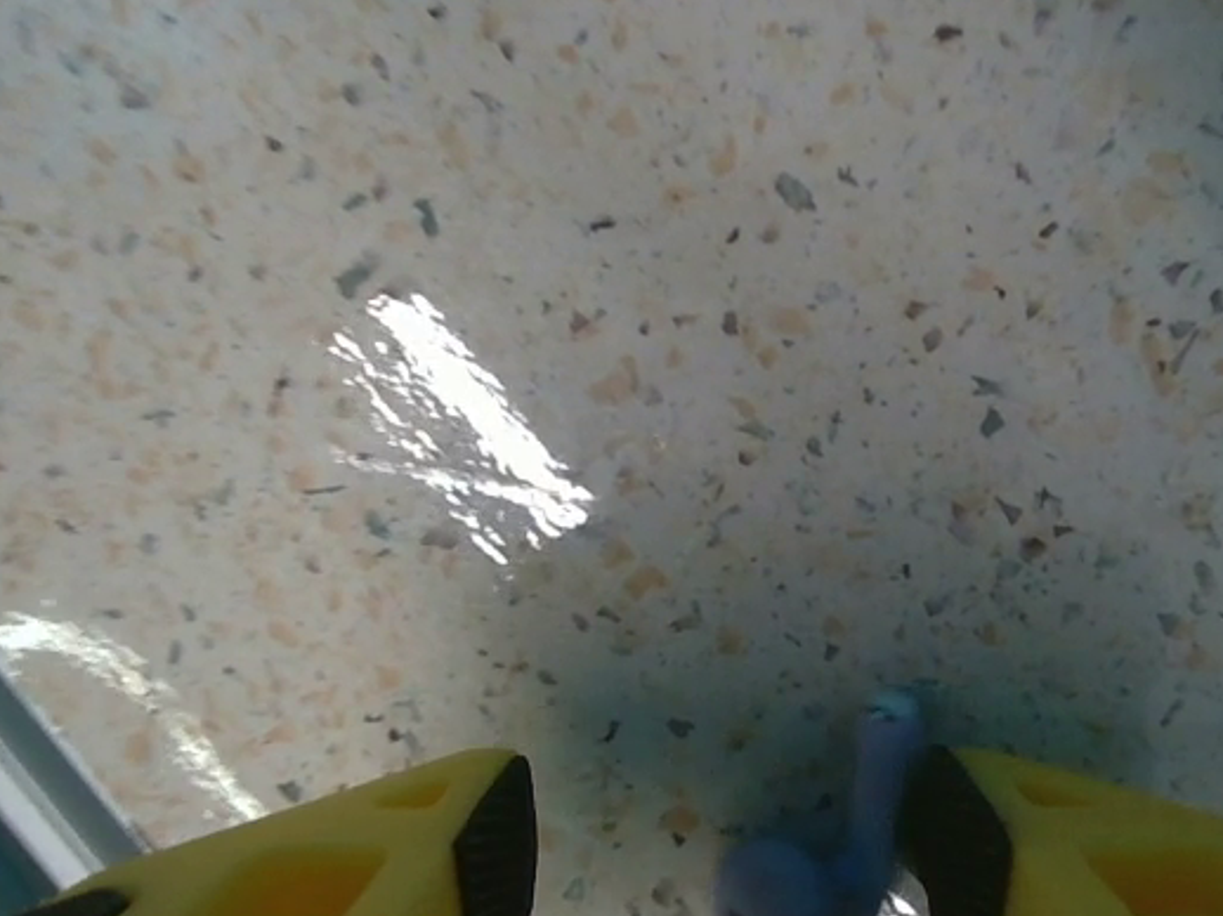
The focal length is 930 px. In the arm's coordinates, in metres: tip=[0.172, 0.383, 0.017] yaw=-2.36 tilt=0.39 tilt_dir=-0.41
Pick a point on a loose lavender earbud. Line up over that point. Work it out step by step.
Loose lavender earbud: pixel (818, 891)
Spot straight below the gripper: (735, 768)
Error right in the image ≈ 0.009 m
Error up in the image ≈ -0.012 m
Image right, in the arm's axes = (cos(yaw), sin(yaw)) = (cos(-2.36), sin(-2.36)) = (-0.710, -0.704)
Image up, in the arm's axes = (-sin(yaw), cos(yaw)) = (0.704, -0.710)
Move = error right × image right + error up × image up = 0.009 × (-0.710, -0.704) + (-0.012) × (0.704, -0.710) = (-0.015, 0.002) m
Target = tip + move = (0.172, 0.383) + (-0.015, 0.002) = (0.157, 0.385) m
Length of the move = √((-0.015)² + 0.002²) = 0.015 m
Lined up before the move (within 0.02 m)? 0.015 < 0.02, so yes
